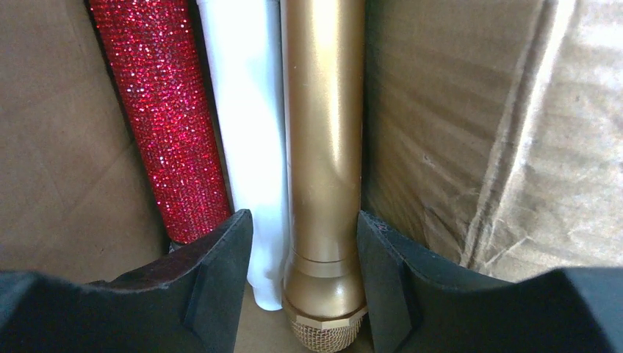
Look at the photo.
Operator: Tool tip moves 6 cm along its heading. Still short of the glittery at [143, 27] afterwards?
Robot: Nope
Operator: Please say whether the glittery at [143, 27] lies to the right of the robot's hand.
Robot: Nope
